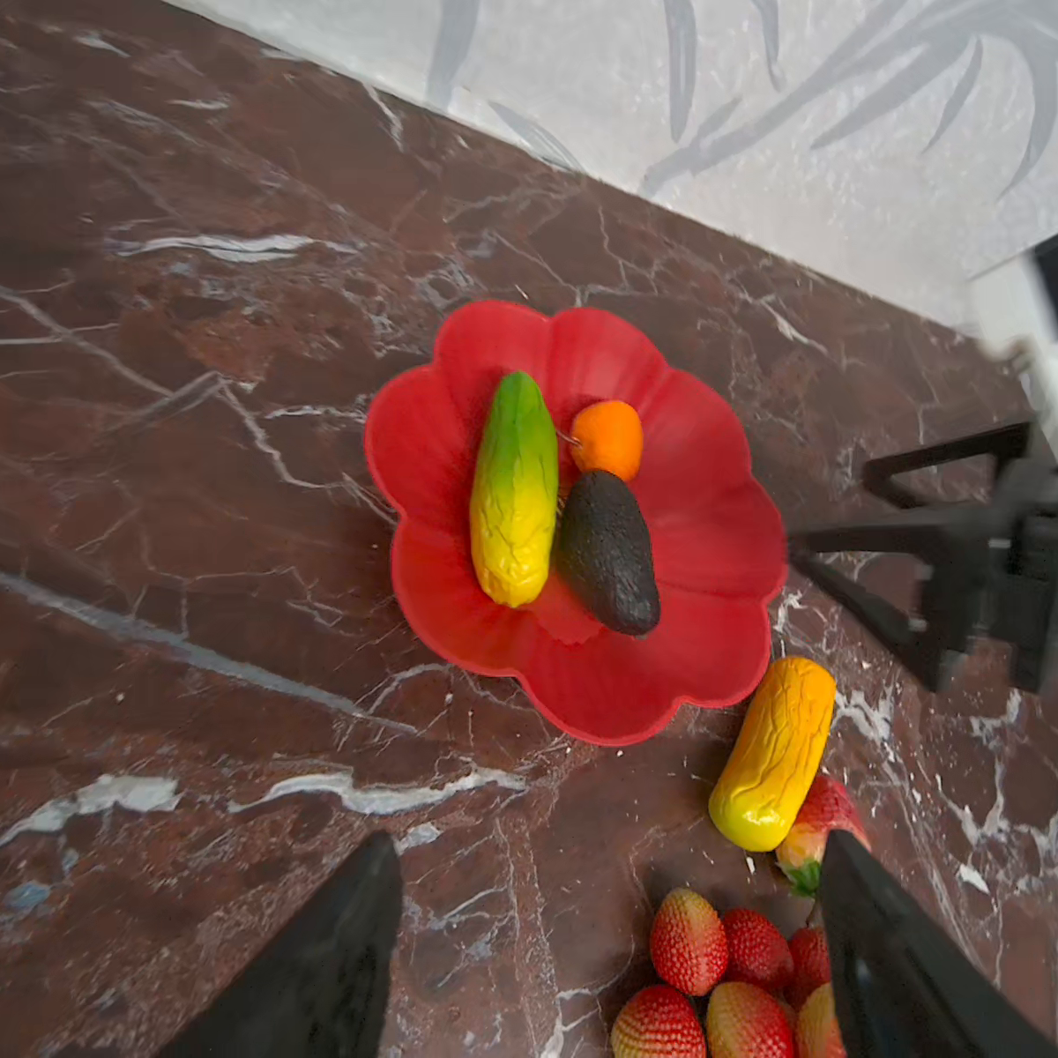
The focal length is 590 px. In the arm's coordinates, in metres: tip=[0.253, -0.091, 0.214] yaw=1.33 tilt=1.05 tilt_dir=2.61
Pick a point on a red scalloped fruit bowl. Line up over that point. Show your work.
Red scalloped fruit bowl: at (608, 685)
Going straight down, the gripper lands at: (385, 883)
Offset right in the picture ≈ 0.095 m
Offset up in the picture ≈ 0.085 m
Picture right, in the arm's axes = (cos(yaw), sin(yaw)) = (cos(1.33), sin(1.33)) = (0.238, 0.971)
Picture up, in the arm's axes = (-sin(yaw), cos(yaw)) = (-0.971, 0.238)
Move = offset right × picture right + offset up × picture up = 0.095 × (0.238, 0.971) + 0.085 × (-0.971, 0.238) = (-0.060, 0.112) m
Target = tip + move = (0.253, -0.091) + (-0.060, 0.112) = (0.193, 0.021) m
Distance to move = √((-0.060)² + 0.112²) = 0.127 m
Lined up already (within 0.02 m)? 0.127 ≥ 0.02, so no
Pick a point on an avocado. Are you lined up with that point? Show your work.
Avocado: at (603, 545)
Going straight down, the gripper lands at: (385, 883)
Offset right in the picture ≈ 0.080 m
Offset up in the picture ≈ 0.148 m
Picture right, in the arm's axes = (cos(yaw), sin(yaw)) = (cos(1.33), sin(1.33)) = (0.238, 0.971)
Picture up, in the arm's axes = (-sin(yaw), cos(yaw)) = (-0.971, 0.238)
Move = offset right × picture right + offset up × picture up = 0.080 × (0.238, 0.971) + 0.148 × (-0.971, 0.238) = (-0.125, 0.113) m
Target = tip + move = (0.253, -0.091) + (-0.125, 0.113) = (0.128, 0.022) m
Distance to move = √((-0.125)² + 0.113²) = 0.169 m
Lined up (within 0.02 m)? 0.169 ≥ 0.02, so no
